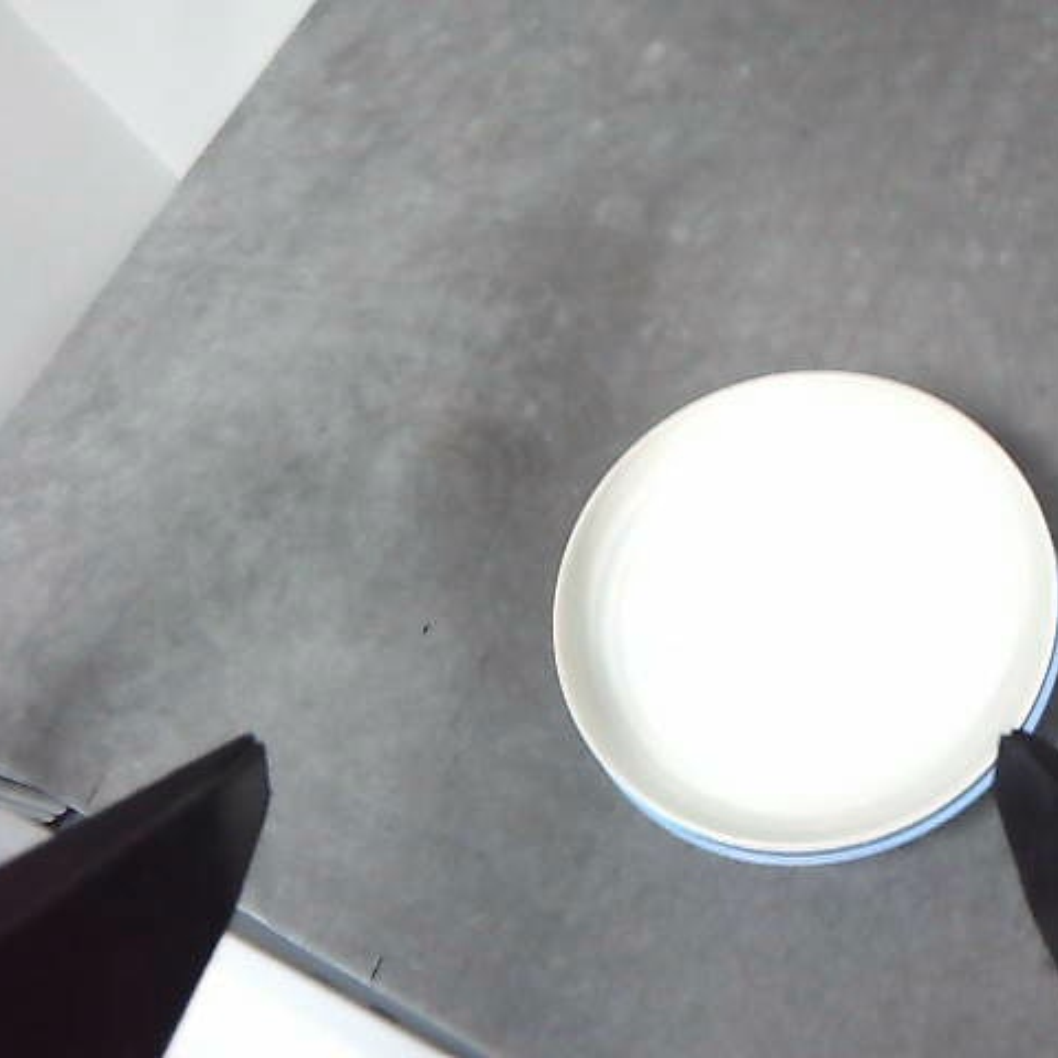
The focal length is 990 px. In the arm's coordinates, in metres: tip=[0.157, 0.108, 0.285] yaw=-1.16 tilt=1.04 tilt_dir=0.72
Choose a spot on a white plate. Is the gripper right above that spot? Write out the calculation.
White plate: at (799, 594)
Where the gripper would land: (1003, 1042)
Error right in the picture ≈ -0.048 m
Error up in the picture ≈ 0.173 m
Picture right, in the arm's axes = (cos(yaw), sin(yaw)) = (cos(-1.16), sin(-1.16)) = (0.399, -0.917)
Picture up, in the arm's axes = (-sin(yaw), cos(yaw)) = (0.917, 0.399)
Move = error right × picture right + error up × picture up = -0.048 × (0.399, -0.917) + 0.173 × (0.917, 0.399) = (0.139, 0.113) m
New position = tip + move = (0.157, 0.108) + (0.139, 0.113) = (0.296, 0.221) m
Length of the move = √(0.139² + 0.113²) = 0.179 m
Lined up (within 0.02 m)? 0.179 ≥ 0.02, so no
